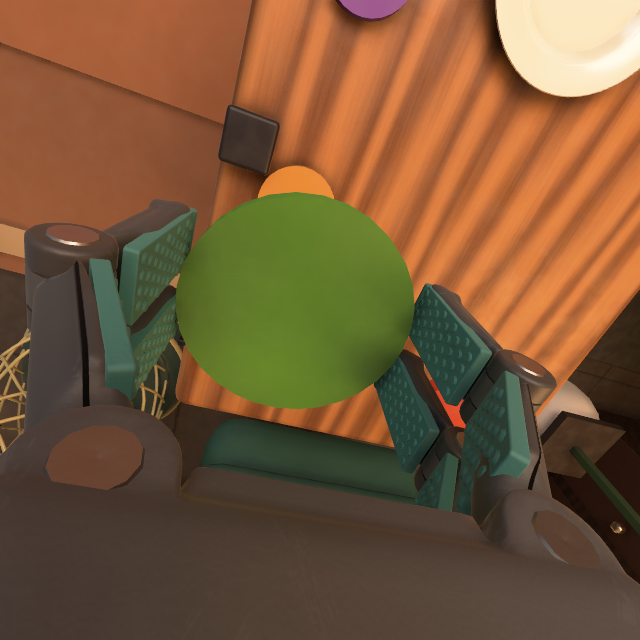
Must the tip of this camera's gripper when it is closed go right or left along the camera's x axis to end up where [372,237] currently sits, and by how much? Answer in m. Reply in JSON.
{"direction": "right", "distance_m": 0.025}

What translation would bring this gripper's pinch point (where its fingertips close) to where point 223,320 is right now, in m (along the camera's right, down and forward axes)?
(-0.027, -0.001, 0.002)

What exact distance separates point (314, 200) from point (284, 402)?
0.269ft

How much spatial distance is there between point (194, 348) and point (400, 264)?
0.266 ft

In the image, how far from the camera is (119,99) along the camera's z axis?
104.2 centimetres

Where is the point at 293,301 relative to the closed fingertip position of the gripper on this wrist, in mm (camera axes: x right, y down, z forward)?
(-1, -7, 0)

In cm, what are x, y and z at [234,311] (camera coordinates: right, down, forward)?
(-3.1, -0.3, 13.0)

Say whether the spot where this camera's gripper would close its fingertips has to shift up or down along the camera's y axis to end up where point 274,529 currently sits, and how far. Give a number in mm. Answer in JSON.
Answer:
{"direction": "down", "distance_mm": 19}

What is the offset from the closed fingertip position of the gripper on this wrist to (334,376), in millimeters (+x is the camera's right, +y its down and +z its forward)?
(14, 22, 16)

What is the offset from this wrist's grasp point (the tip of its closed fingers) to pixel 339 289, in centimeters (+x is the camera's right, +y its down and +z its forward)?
(1.5, -1.2, -0.2)

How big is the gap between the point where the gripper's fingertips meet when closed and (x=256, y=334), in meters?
0.017

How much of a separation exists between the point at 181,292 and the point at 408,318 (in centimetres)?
8.2

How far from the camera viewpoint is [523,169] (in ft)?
1.388

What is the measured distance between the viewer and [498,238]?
46.1cm

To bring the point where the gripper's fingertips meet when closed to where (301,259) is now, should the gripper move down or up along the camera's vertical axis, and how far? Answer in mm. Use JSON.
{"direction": "up", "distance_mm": 21}

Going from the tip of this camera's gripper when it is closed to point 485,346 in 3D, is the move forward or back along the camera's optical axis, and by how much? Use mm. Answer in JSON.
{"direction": "back", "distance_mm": 30}

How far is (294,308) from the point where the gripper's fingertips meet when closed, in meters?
0.005

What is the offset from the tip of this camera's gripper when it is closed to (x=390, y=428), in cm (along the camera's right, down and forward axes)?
(3.4, 3.9, 0.4)

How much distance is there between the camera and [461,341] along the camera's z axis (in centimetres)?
10.4

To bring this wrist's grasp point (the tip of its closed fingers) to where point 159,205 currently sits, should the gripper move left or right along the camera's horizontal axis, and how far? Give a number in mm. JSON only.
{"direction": "left", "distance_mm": 40}
